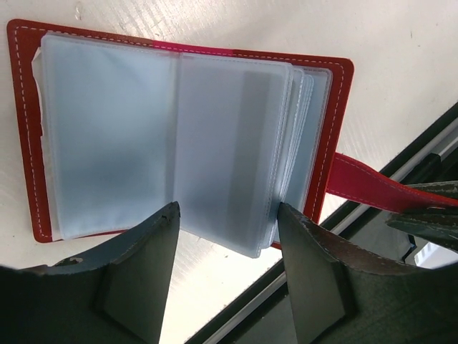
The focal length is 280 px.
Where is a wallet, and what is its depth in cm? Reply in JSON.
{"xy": [136, 125], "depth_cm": 14.2}
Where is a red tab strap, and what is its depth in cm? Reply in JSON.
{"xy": [353, 182], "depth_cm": 12.6}
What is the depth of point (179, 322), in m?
0.207
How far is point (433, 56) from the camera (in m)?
0.222
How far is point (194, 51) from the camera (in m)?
0.146
